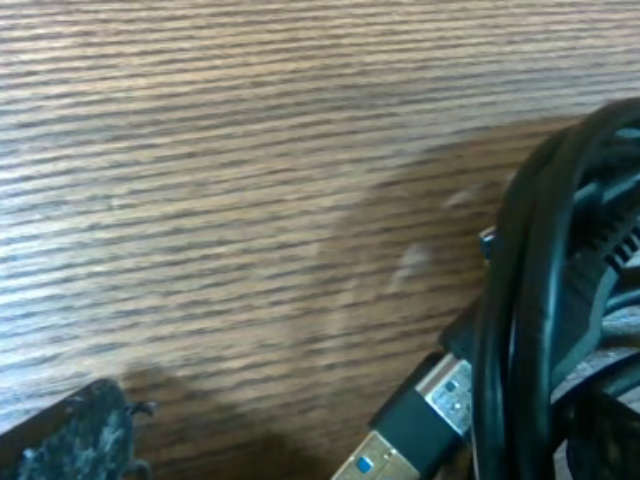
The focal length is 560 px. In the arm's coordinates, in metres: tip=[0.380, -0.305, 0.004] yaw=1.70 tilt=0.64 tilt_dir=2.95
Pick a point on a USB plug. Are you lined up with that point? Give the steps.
USB plug: pixel (403, 444)
Going straight down, the gripper lands at: (332, 401)
Offset right in the image ≈ 0.011 m
Offset up in the image ≈ -0.007 m
Image right, in the arm's axes = (cos(yaw), sin(yaw)) = (cos(1.70), sin(1.70)) = (-0.129, 0.992)
Image up, in the arm's axes = (-sin(yaw), cos(yaw)) = (-0.992, -0.129)
Move = offset right × image right + offset up × image up = 0.011 × (-0.129, 0.992) + (-0.007) × (-0.992, -0.129) = (0.006, 0.012) m
New position = tip + move = (0.380, -0.305) + (0.006, 0.012) = (0.386, -0.293) m
Length of the move = √(0.006² + 0.012²) = 0.013 m
Lined up (within 0.02 m)? 0.013 < 0.02, so yes
